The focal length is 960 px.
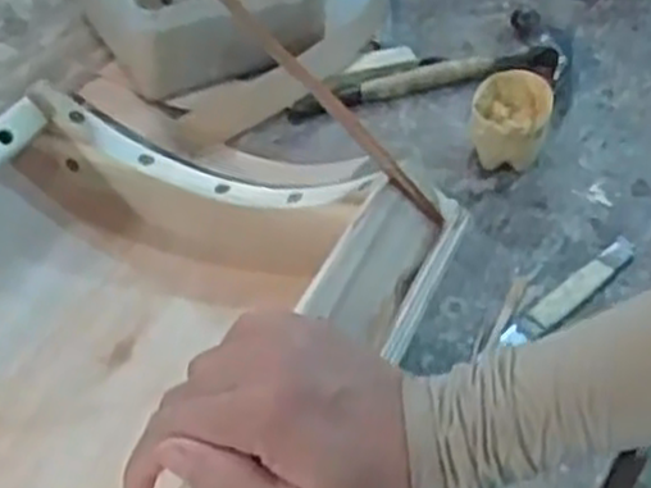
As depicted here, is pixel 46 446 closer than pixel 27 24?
Yes

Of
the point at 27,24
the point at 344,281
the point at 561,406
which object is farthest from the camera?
the point at 27,24

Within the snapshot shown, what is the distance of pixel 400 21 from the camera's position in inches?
31.52

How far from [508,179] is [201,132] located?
221mm

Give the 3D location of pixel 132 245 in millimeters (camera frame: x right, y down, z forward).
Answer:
(-117, -1, 624)

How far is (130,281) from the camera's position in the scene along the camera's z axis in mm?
602

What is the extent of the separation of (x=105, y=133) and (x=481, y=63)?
0.299 meters

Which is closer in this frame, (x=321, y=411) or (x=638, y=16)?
(x=321, y=411)

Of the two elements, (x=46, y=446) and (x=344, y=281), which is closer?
(x=344, y=281)

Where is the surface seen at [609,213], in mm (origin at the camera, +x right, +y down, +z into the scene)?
(198, -20, 653)

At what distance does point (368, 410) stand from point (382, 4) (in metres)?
0.481

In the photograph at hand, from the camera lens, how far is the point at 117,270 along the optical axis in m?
0.608

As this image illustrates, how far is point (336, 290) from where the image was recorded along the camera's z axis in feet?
1.487

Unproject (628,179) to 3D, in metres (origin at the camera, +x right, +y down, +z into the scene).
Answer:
(0.220, -0.045, 0.677)

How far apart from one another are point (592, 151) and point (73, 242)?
1.195ft

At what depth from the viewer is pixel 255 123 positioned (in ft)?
2.298

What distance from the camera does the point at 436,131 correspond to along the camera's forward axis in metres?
0.713

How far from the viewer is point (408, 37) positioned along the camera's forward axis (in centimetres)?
78.6

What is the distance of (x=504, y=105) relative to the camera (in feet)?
2.195

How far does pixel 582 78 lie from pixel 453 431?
17.57 inches

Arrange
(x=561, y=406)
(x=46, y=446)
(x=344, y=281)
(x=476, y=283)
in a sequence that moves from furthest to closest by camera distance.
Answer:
(x=476, y=283) → (x=46, y=446) → (x=344, y=281) → (x=561, y=406)

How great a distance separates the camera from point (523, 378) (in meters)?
0.396

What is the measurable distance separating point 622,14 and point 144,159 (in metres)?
0.461
